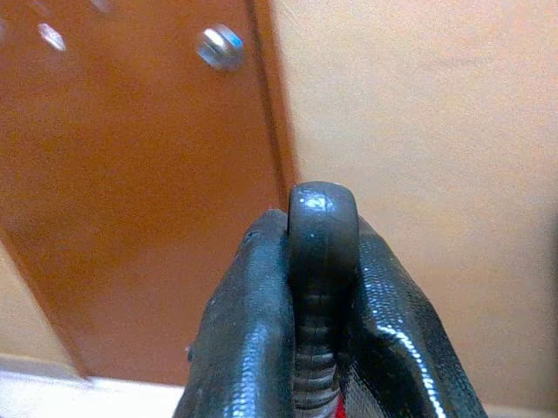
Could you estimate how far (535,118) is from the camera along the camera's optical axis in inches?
19.42

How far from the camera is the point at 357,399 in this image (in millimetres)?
63

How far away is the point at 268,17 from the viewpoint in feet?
1.675

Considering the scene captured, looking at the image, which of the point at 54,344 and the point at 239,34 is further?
the point at 54,344

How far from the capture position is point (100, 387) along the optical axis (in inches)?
42.41

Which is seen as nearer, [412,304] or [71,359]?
[412,304]

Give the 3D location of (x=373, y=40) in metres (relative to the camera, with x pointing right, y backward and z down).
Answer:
(0.132, -0.496, -0.230)

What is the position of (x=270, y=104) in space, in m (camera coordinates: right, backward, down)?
(-0.014, -0.566, -0.160)

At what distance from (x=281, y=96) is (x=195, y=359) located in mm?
542

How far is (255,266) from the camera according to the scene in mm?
65

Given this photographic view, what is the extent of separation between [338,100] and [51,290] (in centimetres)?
88.3

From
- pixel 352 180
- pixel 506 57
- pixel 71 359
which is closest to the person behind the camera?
pixel 506 57

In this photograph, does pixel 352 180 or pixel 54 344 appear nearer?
pixel 352 180

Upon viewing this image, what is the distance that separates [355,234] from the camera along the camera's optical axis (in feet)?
0.225

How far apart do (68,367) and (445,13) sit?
1.318 metres

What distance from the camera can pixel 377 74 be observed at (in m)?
0.516

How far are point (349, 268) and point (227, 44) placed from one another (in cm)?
53.7

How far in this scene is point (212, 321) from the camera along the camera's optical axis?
2.33 inches

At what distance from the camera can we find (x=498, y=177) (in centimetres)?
54.2

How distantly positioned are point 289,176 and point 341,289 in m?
0.554

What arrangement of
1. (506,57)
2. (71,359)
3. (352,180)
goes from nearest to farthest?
(506,57), (352,180), (71,359)

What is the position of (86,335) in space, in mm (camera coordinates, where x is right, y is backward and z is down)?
(-533, -971, 365)

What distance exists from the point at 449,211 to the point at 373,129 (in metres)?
0.189
